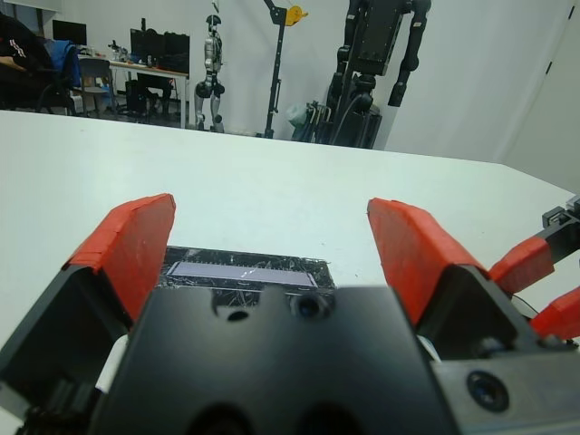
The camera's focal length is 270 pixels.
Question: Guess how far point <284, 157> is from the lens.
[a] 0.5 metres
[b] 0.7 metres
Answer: a

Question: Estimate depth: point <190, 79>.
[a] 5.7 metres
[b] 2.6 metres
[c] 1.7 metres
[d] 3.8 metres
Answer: b

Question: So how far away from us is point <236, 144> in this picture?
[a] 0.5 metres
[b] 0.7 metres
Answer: a

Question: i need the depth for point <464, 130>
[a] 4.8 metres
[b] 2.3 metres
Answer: b

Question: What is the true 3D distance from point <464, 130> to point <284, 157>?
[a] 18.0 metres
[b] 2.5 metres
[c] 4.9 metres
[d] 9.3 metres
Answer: b

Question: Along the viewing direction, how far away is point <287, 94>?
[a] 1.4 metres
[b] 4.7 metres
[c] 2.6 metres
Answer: c

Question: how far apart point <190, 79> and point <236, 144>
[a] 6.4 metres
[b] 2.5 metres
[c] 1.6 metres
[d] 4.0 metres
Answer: b

